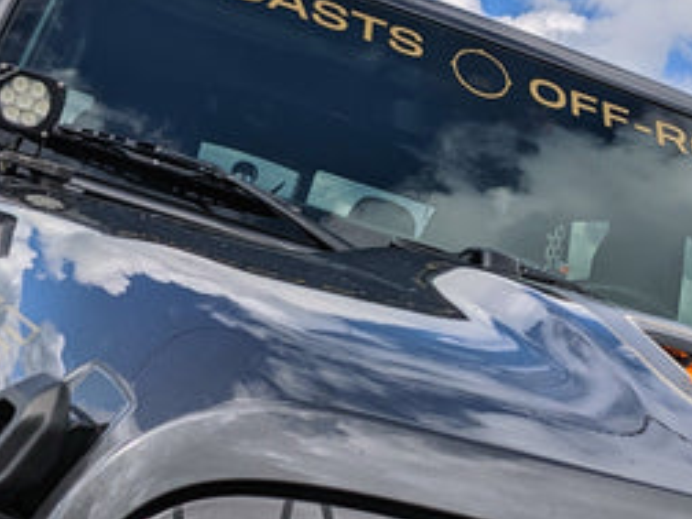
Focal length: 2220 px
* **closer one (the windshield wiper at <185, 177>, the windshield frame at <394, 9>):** the windshield wiper
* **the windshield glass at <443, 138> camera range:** 335.6 cm
